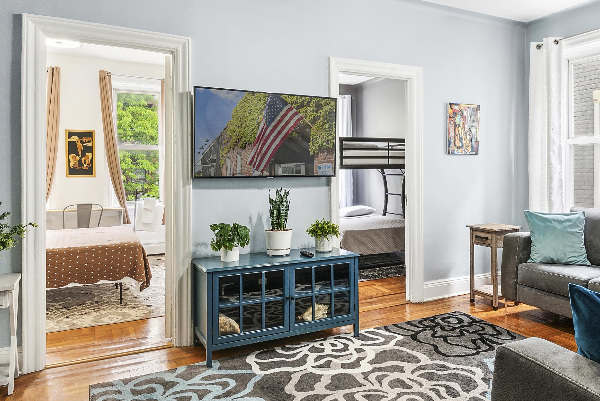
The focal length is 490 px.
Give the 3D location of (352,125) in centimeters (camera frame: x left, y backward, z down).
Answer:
(-89, -805, -126)

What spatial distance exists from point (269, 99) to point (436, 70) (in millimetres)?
1773

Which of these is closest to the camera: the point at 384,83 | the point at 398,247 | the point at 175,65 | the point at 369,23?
the point at 175,65

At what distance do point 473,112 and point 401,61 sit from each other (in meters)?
0.96

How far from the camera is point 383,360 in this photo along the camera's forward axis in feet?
10.2

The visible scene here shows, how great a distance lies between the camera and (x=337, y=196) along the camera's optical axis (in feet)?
13.1

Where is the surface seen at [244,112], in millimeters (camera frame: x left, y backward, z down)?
(392, -3560, -641)

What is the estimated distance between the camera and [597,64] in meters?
4.31

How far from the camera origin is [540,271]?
12.0 feet

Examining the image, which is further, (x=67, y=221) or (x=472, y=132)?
(x=67, y=221)

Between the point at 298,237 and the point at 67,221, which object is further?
the point at 67,221

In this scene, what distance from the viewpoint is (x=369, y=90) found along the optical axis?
7.74 m

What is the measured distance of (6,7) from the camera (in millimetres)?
3017

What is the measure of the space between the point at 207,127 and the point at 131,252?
5.54 feet

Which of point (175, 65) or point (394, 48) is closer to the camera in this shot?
point (175, 65)

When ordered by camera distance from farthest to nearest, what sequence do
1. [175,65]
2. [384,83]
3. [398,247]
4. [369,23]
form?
1. [384,83]
2. [398,247]
3. [369,23]
4. [175,65]

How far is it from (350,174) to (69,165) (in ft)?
13.4

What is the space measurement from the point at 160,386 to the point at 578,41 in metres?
4.47

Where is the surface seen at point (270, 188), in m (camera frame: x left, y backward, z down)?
(0.21, -3.79, -0.10)

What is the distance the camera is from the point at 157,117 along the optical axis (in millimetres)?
7231

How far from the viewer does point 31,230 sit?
3110 millimetres

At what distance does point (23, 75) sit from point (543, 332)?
3926 millimetres

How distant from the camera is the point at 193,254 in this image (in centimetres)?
354
